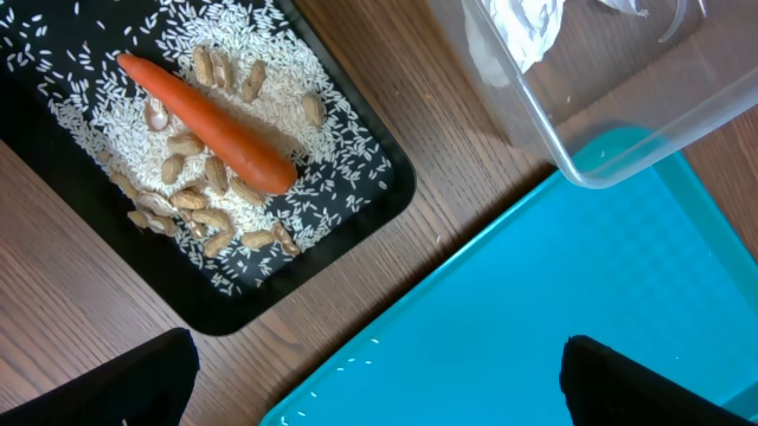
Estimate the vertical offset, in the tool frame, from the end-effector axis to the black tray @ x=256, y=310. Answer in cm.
Shift 11.7 centimeters down.

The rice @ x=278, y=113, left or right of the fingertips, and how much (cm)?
It comes to 6.9 centimeters to the left.

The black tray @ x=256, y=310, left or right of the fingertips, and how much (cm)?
It comes to 9.1 centimeters to the left.

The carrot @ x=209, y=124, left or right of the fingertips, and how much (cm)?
It comes to 10.9 centimeters to the left.

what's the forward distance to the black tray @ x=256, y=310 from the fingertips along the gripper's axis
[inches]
Roughly 6.0 inches.

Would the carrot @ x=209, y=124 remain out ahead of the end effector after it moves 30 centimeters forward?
No

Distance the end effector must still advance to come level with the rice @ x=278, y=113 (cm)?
Approximately 19.5 centimeters.

